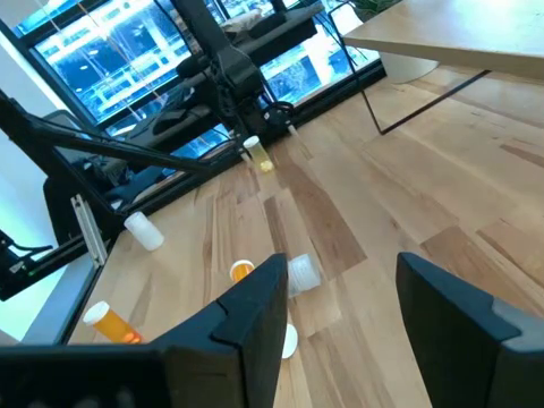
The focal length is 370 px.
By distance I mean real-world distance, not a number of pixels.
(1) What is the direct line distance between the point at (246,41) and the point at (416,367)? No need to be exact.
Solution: 43 inches
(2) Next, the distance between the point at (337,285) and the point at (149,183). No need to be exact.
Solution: 27 inches
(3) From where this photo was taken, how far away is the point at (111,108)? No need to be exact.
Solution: 139 inches
